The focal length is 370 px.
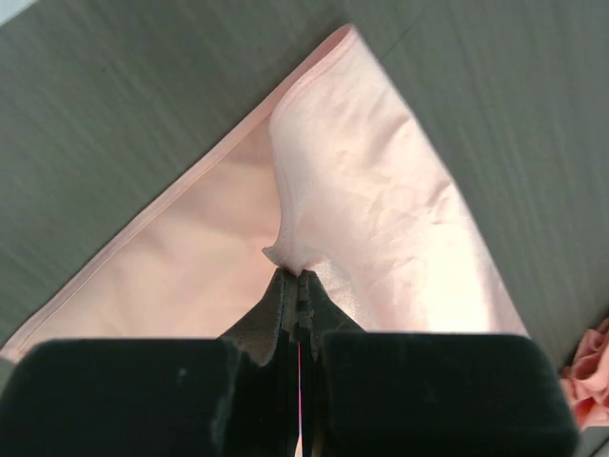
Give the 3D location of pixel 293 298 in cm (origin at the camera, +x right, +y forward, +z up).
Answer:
(-0.3, 11.0, -2.0)

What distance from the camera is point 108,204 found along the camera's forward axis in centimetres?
21.5

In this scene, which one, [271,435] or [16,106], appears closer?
[271,435]

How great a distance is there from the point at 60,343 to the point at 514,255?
384 mm

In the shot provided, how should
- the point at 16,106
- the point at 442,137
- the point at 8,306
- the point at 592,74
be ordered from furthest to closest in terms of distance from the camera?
the point at 592,74 > the point at 442,137 > the point at 8,306 > the point at 16,106

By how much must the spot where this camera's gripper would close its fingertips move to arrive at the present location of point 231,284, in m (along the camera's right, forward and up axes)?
(-0.048, 0.113, -0.019)

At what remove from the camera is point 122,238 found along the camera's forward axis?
22.5 centimetres

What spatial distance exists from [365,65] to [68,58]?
16.4 cm

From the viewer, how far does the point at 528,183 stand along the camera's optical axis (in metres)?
0.319

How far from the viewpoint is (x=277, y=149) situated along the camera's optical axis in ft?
0.739

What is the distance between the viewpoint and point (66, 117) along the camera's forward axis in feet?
0.630

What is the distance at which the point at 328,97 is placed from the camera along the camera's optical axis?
9.03 inches

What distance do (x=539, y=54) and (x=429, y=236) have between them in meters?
0.156

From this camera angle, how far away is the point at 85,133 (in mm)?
198

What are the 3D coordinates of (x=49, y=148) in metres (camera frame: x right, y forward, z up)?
(-0.135, 0.195, 0.043)

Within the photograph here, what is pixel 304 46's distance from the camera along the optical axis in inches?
8.57

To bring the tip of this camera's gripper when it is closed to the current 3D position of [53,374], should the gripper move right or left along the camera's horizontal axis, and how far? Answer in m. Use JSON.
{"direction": "left", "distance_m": 0.018}

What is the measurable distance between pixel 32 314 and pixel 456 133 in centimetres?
30.8

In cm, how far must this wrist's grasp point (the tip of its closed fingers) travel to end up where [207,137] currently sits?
11.5

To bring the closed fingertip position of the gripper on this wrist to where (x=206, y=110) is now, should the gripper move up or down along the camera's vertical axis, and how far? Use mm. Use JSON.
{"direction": "up", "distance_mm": 87}

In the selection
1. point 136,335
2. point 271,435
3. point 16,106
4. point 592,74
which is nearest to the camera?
point 271,435

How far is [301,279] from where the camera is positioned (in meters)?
0.130

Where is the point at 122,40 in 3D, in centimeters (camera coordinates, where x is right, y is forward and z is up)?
(-9.3, 18.7, 9.6)

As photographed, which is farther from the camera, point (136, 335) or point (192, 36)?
point (136, 335)

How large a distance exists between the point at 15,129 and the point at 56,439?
213 millimetres

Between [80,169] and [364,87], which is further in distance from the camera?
[364,87]

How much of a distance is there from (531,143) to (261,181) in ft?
0.741
